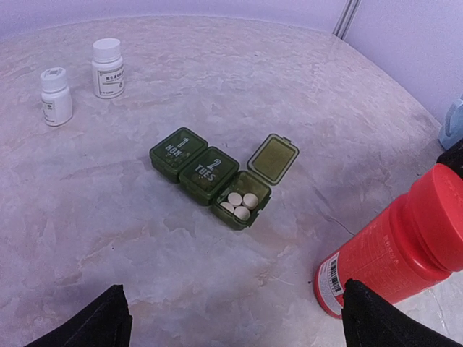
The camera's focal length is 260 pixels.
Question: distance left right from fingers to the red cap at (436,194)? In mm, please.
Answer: right by 85 millimetres

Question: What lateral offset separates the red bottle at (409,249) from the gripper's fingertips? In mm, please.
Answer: right by 80 millimetres

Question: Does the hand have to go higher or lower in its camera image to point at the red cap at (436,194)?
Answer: up

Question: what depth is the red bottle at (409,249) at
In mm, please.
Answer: 95 millimetres

